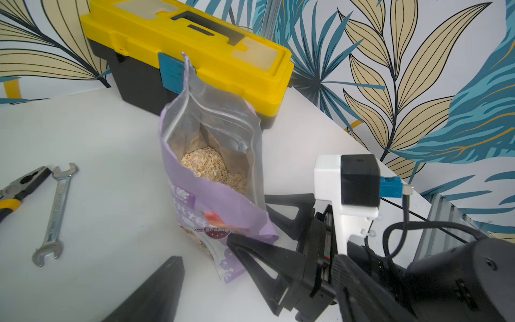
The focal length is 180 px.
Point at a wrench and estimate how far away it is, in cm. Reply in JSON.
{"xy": [52, 245], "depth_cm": 24.1}
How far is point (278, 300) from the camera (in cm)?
16.7
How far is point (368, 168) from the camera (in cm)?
13.2
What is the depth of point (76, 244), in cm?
25.2
